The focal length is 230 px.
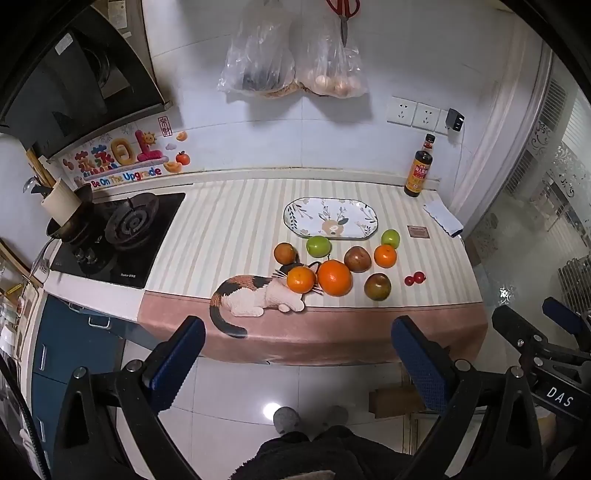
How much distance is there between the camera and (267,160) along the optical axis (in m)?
0.736

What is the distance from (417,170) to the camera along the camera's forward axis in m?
0.648

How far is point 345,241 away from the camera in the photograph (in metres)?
0.619

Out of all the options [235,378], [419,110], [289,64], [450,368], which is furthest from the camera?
[235,378]

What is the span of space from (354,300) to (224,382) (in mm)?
954

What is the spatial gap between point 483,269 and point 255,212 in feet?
2.759

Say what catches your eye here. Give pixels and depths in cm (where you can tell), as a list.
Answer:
- sauce bottle (419, 170): 64.4 cm
- striped counter cloth (229, 229): 65.0 cm
- folded cloth (443, 218): 66.0 cm
- pot (66, 218)
- gas stove (122, 236): 61.4 cm
- empty oval patterned plate (365, 216): 65.9 cm

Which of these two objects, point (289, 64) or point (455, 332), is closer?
point (289, 64)

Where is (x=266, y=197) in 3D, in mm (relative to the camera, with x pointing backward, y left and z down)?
(-727, 101, -175)

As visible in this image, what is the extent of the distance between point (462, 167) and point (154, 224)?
1116mm

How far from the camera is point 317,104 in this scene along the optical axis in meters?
0.559

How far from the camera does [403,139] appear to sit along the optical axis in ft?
2.046

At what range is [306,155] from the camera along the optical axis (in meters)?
0.715

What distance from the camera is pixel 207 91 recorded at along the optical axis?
509 millimetres

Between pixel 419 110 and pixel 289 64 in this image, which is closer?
pixel 289 64

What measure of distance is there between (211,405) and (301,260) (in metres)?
1.008

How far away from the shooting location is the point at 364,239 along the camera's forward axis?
0.624 m

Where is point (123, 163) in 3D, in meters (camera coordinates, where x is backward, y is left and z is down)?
(-0.689, 0.730, -0.368)
